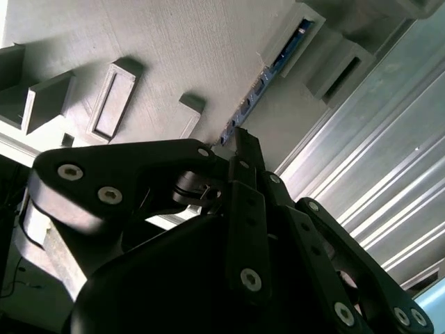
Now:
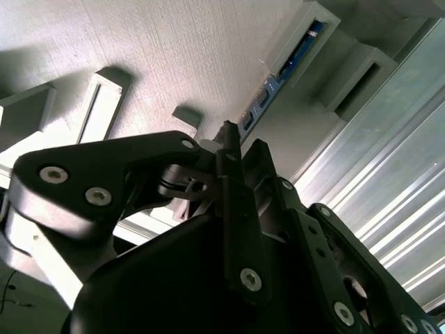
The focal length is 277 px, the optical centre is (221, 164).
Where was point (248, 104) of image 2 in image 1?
[246, 92]
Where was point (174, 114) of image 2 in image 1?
[180, 100]
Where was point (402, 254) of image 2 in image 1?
[387, 232]
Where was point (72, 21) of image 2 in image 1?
[92, 17]
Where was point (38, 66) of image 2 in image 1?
[61, 56]
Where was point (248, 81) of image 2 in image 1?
[246, 71]
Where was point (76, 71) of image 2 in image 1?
[94, 61]
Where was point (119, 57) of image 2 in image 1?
[133, 49]
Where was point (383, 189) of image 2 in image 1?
[369, 172]
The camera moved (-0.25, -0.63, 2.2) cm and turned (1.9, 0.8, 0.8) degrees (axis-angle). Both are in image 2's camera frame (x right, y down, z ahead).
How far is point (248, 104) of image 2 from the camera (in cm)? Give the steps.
Same point in image 1: (246, 92)
Lens distortion: small
With the camera's turn undone = (246, 92) rotated by (-1.9, -0.8, -0.8) degrees = (241, 101)
Shift in x = 241 − 248 = -7 px, too small to triangulate
Estimated depth ≈ 16.5 cm
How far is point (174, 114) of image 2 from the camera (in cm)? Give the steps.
Same point in image 1: (180, 100)
Lens distortion: small
With the camera's turn undone = (180, 100) rotated by (-1.9, -0.8, -0.8) degrees = (176, 110)
Shift in y = 110 − 114 = -4 px, too small to triangulate
Estimated depth ≈ 16.1 cm
